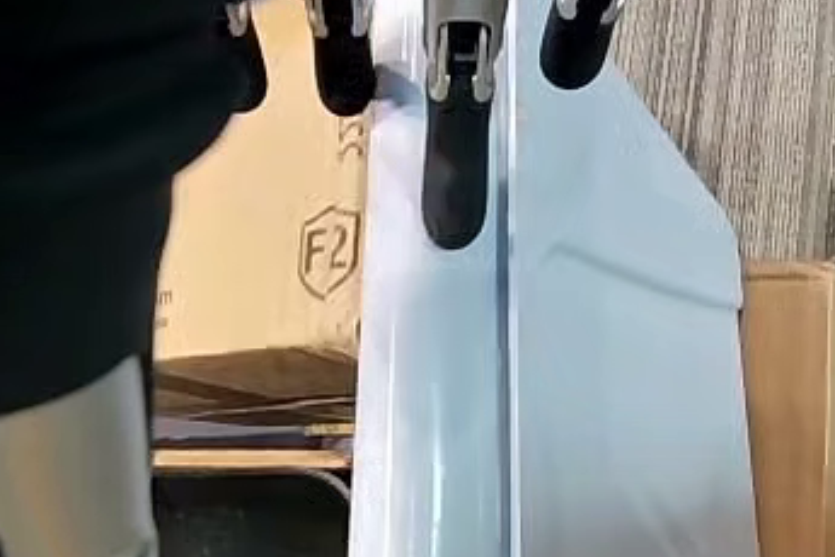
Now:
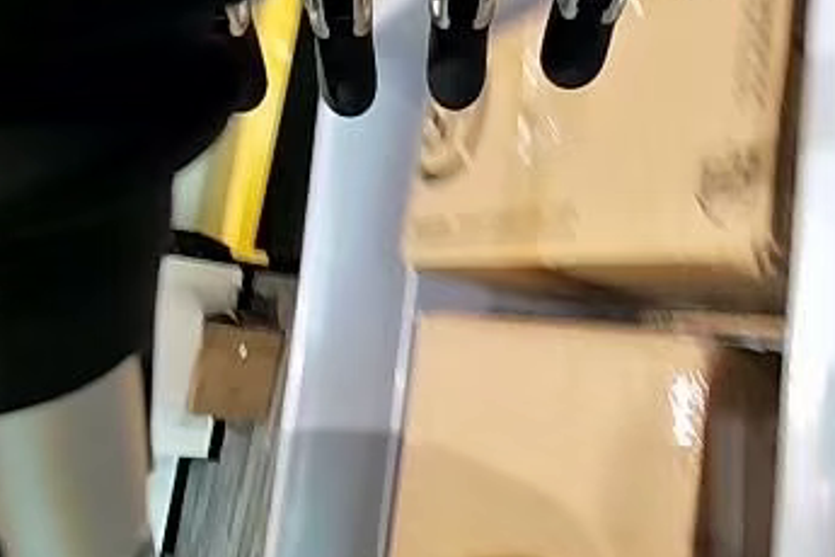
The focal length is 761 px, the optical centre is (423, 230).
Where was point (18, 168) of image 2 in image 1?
on the gripper
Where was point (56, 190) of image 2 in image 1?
on the gripper
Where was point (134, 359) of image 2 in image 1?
on the gripper
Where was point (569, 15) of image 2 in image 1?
on the gripper
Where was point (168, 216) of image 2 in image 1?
on the gripper
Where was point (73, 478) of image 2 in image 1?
on the gripper
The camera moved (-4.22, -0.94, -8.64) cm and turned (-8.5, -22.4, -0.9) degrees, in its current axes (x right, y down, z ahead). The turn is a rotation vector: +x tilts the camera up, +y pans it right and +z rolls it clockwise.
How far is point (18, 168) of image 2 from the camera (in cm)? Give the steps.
In image 1: it moves with the camera, so can't triangulate
Depth by eye ≈ 5.6 cm
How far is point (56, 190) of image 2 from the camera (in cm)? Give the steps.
In image 1: it moves with the camera, so can't triangulate
Depth by eye ≈ 5.8 cm
